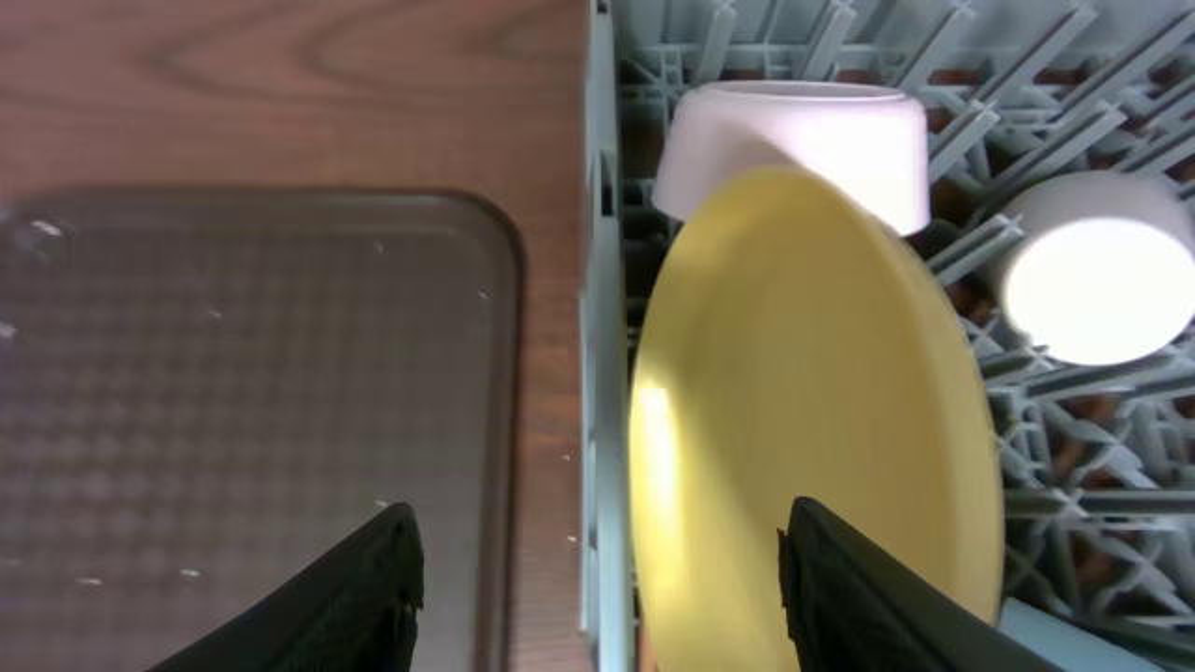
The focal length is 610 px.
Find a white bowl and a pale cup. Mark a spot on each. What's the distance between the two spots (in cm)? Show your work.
White bowl: pixel (794, 139), depth ≈ 21.6 cm
Pale cup: pixel (1096, 262), depth ≈ 21.9 cm
Gap across the image ≈ 12.0 cm
Depth gap = 21.9 − 21.6 = 0.3 cm
Straight-line distance = √(gap across the image² + depth gap²) = √(12.0² + 0.3²) = 12.0 cm
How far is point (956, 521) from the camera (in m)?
0.113
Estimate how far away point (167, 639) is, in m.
0.275
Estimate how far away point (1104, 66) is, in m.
0.322
